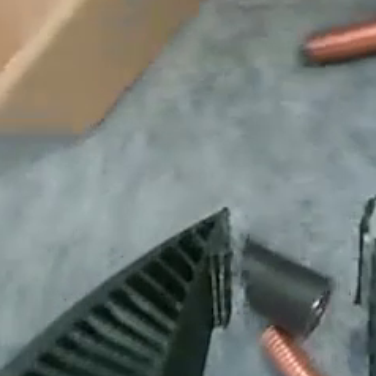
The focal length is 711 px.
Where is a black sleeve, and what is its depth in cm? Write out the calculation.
Location: (290, 286)
Edges: (264, 316), (293, 259)
Size in pixels = √((293 − 264)² + (316 − 259)²) = 64 px
True size ≈ 1.8 cm
Distance = focal length × true size / size in pixels = 711 × 1.8 / 64 = 20.0 cm
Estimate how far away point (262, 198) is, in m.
0.21
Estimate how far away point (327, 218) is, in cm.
20.5
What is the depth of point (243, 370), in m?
0.21
